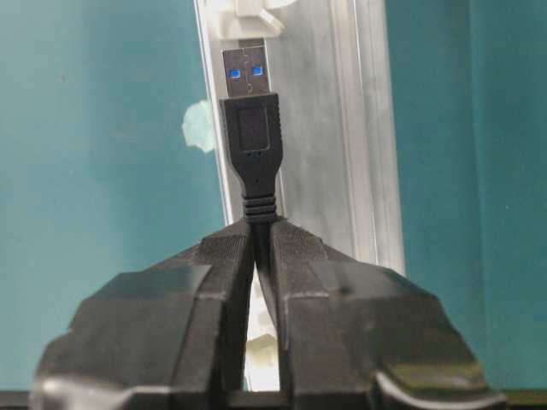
Operator: Along the viewing direction, how far away is the silver rail located at (342, 128)? Roughly is fine.
Robot: ~19 cm
Operator: What is the distance between the camera and the spot at (319, 207)? Roughly is fine.
Robot: ~19 cm
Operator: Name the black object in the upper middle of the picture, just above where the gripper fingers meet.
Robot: USB plug on a cable
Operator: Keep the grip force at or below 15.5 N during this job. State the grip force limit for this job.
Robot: 15.5 N
Operator: What's the distance between the spot at (418, 178) and the spot at (462, 321)? Roughly is fine.
Robot: ~6 cm
Operator: In the actual world, the silver rail located at (342, 128) is how far from the spot at (208, 156)? Roughly is fine.
Robot: ~5 cm
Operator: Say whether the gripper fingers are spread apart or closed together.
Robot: The gripper fingers are closed together.
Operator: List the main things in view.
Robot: gripper fingers, black USB cable, silver metal strip, white fitting, teal surface
